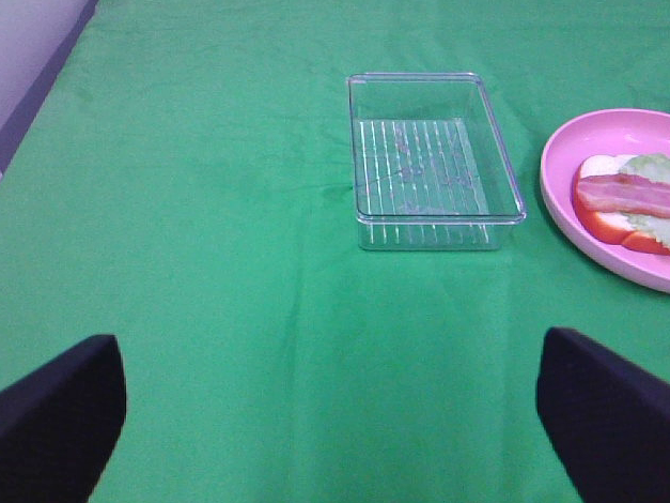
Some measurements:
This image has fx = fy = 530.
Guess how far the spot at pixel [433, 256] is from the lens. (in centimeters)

approximately 44 centimetres

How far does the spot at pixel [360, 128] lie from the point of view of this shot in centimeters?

approximately 54 centimetres

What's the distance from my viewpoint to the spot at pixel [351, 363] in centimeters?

approximately 38 centimetres

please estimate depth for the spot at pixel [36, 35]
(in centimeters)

approximately 60 centimetres

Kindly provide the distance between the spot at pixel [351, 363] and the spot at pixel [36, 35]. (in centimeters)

approximately 53 centimetres

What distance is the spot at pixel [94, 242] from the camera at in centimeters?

approximately 44 centimetres

